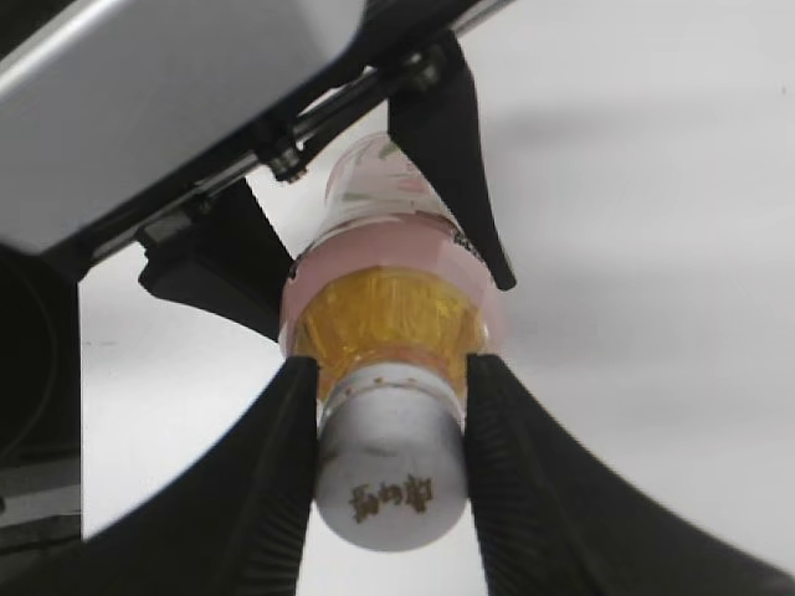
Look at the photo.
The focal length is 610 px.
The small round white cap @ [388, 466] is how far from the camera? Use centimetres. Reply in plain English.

The camera sees the small round white cap @ [388, 466] at a depth of 10.1 centimetres.

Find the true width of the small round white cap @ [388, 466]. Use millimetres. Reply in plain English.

The physical width of the small round white cap @ [388, 466] comes out to 25 millimetres.

